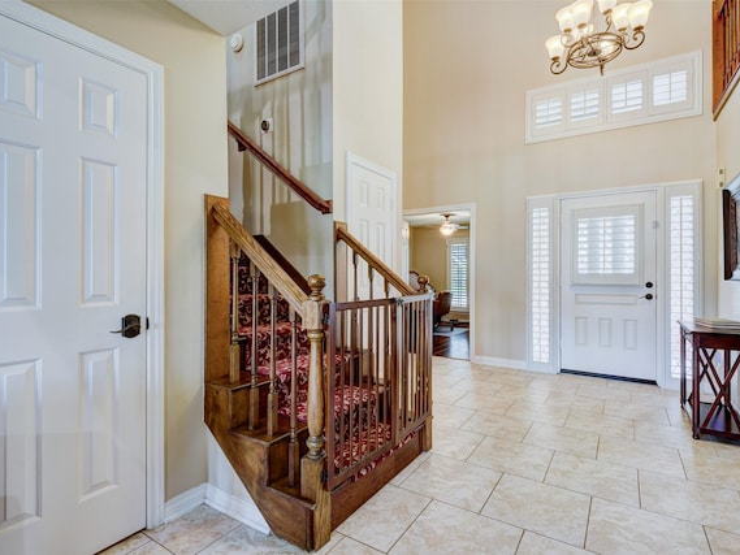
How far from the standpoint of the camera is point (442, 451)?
2585mm

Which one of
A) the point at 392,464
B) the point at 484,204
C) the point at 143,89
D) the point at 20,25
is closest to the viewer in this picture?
the point at 20,25

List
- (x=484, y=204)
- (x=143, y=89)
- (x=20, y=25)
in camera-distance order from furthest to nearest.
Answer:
1. (x=484, y=204)
2. (x=143, y=89)
3. (x=20, y=25)

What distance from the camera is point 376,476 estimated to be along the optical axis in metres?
2.10

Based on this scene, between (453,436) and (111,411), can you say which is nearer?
(111,411)

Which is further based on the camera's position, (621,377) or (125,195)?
(621,377)

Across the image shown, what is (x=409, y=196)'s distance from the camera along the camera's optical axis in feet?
18.3

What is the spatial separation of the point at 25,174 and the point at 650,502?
3.18m

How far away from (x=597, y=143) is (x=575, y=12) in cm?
174

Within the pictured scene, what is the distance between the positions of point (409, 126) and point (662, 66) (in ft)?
9.81

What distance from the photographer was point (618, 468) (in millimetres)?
2290

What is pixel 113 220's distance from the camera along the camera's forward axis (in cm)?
176

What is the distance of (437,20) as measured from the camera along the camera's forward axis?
5.36 metres

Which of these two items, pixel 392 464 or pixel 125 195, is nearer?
pixel 125 195

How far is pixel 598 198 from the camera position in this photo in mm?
4174

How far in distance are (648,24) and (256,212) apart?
448 cm

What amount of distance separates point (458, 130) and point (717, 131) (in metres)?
2.70

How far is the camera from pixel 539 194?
177 inches

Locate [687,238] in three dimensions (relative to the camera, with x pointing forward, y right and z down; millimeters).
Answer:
(3721, 3173, -390)

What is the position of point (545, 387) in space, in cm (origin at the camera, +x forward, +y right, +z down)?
(391, 182, 114)

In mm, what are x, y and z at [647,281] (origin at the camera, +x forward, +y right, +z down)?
(3929, 2911, 41)

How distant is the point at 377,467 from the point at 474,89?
4689 millimetres

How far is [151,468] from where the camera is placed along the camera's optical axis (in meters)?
1.87
